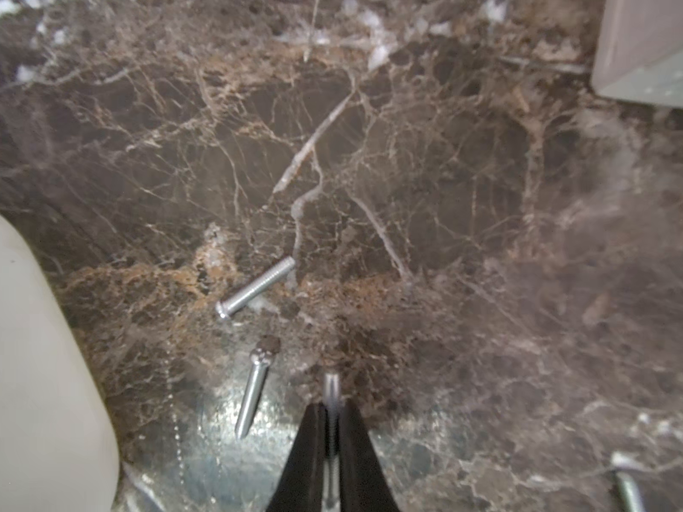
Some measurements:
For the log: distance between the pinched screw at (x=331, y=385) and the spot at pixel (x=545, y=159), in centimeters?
11.1 centimeters.
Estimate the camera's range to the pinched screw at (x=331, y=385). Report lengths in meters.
0.110 meters.
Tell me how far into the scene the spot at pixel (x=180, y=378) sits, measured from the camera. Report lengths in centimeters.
11.3 centimeters.
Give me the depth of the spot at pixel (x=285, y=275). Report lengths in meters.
0.107 meters.
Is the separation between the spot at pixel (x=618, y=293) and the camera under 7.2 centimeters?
No.
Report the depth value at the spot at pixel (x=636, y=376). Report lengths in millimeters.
114 millimeters.
